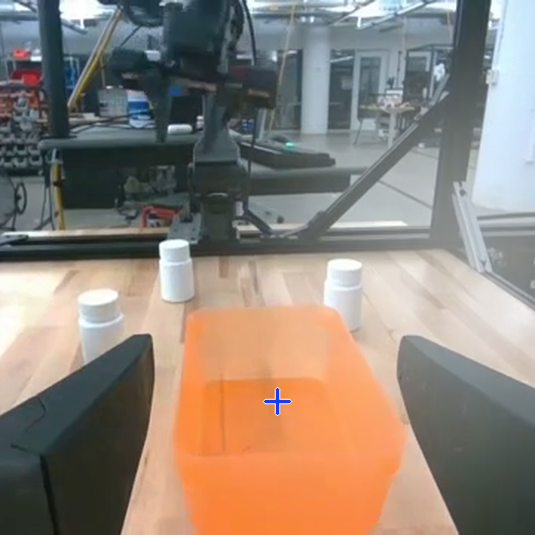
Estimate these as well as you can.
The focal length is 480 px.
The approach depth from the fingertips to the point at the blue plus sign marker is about 24.4 cm.
